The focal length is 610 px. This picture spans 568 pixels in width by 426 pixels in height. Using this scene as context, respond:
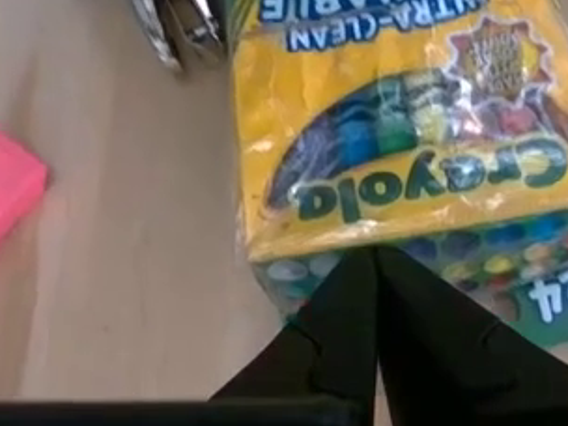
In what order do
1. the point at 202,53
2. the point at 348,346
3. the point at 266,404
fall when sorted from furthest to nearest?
the point at 202,53 → the point at 348,346 → the point at 266,404

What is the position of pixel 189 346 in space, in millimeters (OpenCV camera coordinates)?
(-21, 30, 140)

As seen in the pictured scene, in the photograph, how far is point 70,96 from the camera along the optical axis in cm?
17.1

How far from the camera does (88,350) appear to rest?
14.5 centimetres

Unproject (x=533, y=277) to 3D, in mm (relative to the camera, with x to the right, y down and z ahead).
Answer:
(52, 13, 123)

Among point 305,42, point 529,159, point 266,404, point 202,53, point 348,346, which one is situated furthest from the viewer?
point 202,53

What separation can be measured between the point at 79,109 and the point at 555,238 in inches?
4.99

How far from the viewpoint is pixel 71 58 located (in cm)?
17.6

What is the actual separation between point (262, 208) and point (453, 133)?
0.119 feet

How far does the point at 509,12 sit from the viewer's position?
11.5 cm

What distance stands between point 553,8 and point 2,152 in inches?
5.48

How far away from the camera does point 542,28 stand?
0.112 meters

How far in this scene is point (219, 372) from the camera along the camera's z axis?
5.40 inches

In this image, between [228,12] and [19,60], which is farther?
[19,60]

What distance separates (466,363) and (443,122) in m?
0.054

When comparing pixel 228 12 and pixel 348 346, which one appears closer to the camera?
pixel 348 346

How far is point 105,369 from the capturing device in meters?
0.143

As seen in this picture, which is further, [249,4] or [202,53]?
[202,53]

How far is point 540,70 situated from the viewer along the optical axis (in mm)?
108

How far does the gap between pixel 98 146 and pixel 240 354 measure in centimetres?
6.8

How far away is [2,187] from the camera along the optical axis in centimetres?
16.0

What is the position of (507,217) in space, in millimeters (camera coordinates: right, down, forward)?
(37, 1, 98)
